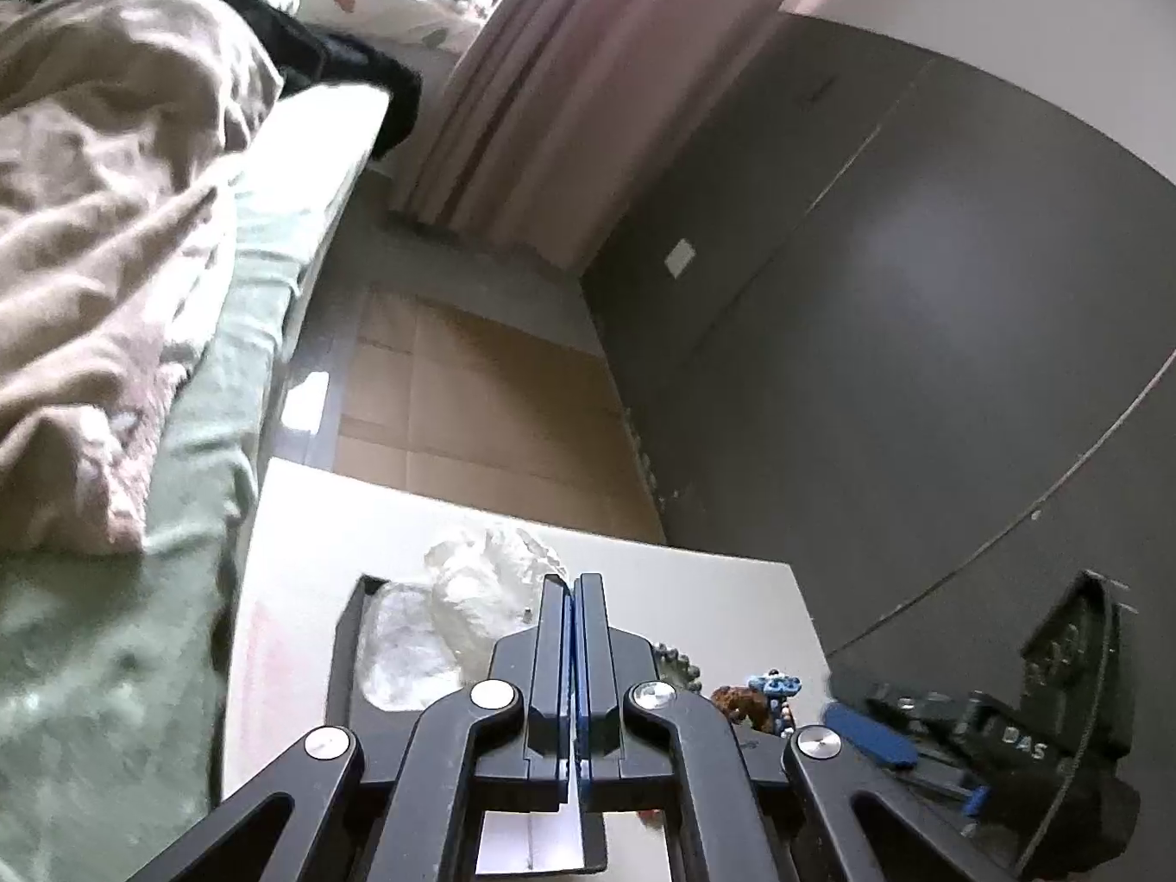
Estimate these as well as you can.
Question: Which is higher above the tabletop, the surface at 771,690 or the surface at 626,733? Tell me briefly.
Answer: The surface at 626,733 is higher.

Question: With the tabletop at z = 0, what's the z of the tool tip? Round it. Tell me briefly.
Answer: The tips are 15 cm up.

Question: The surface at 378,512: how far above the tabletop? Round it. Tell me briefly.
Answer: Its height is 0 cm.

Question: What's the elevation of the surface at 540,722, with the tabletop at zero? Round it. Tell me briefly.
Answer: It's 17 cm up.

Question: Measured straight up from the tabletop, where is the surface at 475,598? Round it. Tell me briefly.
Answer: Its height is 13 cm.

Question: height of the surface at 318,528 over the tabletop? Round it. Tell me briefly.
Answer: It's 0 cm up.

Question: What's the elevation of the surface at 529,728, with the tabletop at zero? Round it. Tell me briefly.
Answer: It's 17 cm up.

